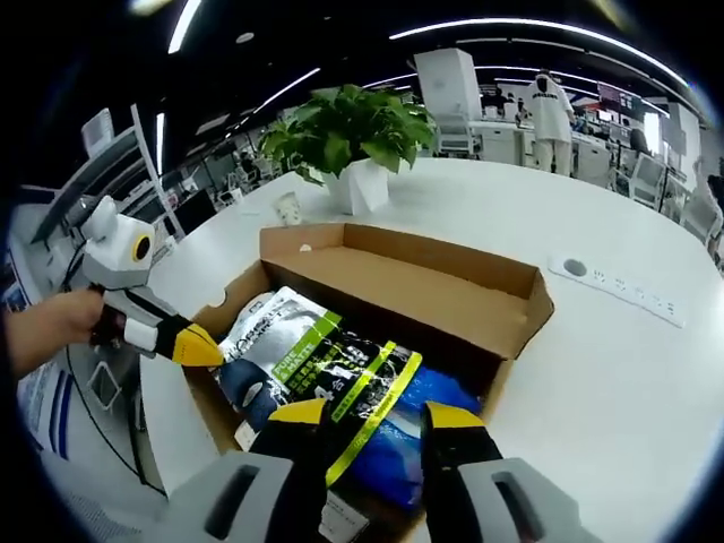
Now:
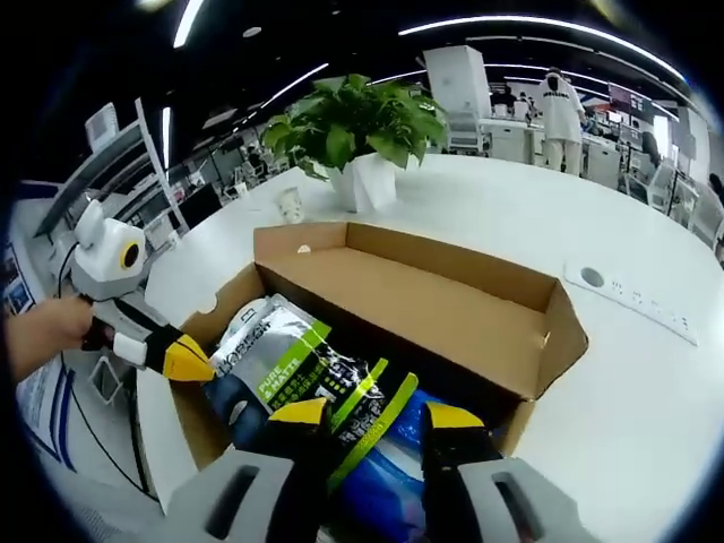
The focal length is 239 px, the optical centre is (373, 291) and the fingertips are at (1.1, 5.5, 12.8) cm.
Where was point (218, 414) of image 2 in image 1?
[230, 398]
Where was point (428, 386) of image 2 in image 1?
[430, 361]
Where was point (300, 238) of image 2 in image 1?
[302, 237]
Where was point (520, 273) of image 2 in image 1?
[505, 264]
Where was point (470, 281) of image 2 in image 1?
[461, 274]
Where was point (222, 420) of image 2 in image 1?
[235, 402]
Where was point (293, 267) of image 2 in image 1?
[298, 262]
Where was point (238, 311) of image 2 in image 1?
[246, 304]
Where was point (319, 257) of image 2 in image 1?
[320, 255]
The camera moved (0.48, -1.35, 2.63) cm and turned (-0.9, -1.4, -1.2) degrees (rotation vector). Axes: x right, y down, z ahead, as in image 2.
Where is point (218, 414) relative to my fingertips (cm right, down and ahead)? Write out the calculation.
Match in image 1: (230, 398)
Lens distortion: too large to triangulate
Depth ≈ 13.9 cm
Right of the camera ≈ -12.0 cm
Down from the camera ≈ 9.6 cm
From the fingertips = (right, down, depth) - fingertips = (-12.0, 9.6, 13.9) - (1.1, 5.5, 12.8) = (-13.1, 4.1, 1.1) cm
Would closing now pinch that exact spot? no
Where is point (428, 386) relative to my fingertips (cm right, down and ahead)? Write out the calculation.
Match in image 1: (430, 361)
Lens distortion: too large to triangulate
Depth ≈ 14.0 cm
Right of the camera ≈ 3.4 cm
Down from the camera ≈ 6.0 cm
From the fingertips = (right, down, depth) - fingertips = (3.4, 6.0, 14.0) - (1.1, 5.5, 12.8) = (2.3, 0.5, 1.2) cm
Would closing now pinch that exact spot? maybe
